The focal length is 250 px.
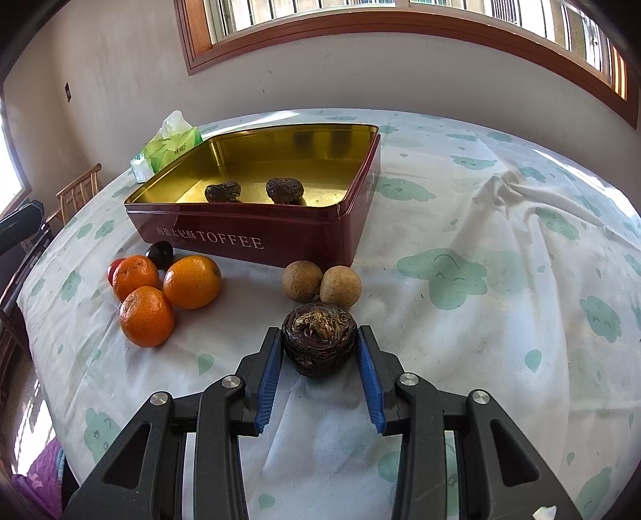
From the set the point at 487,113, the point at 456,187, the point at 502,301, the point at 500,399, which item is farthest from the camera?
the point at 487,113

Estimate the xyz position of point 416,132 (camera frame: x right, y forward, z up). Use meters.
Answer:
(0.166, 0.351, 0.241)

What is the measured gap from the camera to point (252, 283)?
163 mm

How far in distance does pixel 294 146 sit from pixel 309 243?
19.7cm

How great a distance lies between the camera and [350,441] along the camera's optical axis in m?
0.092

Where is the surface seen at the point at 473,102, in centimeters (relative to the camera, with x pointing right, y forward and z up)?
(38.7, 41.8, 42.8)

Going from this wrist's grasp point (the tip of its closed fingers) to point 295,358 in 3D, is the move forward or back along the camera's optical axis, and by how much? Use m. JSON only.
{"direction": "back", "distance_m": 0.018}

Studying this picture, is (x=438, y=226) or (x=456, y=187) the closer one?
(x=438, y=226)

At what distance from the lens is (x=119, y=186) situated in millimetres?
412

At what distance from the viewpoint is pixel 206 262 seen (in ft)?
0.481

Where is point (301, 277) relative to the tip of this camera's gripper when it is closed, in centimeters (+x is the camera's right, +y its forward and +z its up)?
(-1.1, 0.9, 3.4)

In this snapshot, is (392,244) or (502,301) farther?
(392,244)

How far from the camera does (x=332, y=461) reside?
8.6 centimetres

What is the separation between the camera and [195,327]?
14.3cm

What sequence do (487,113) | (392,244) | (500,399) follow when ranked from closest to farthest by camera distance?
(500,399), (392,244), (487,113)

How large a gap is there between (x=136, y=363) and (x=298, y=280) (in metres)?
0.129

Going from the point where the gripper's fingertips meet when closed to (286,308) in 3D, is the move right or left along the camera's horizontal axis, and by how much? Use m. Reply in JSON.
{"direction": "left", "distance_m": 0.021}

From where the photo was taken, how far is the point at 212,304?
0.154 metres

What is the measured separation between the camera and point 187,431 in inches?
2.46

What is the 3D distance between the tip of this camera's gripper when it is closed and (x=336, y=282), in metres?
0.032

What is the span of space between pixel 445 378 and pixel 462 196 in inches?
7.24

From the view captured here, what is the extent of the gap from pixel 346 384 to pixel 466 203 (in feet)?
0.595

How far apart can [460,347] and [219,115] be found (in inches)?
39.39

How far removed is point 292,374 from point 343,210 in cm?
9.1

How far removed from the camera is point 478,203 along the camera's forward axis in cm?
18.2

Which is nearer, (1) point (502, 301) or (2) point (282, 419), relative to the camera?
(2) point (282, 419)

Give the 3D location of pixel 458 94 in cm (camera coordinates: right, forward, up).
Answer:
(35.0, 42.2, 44.7)
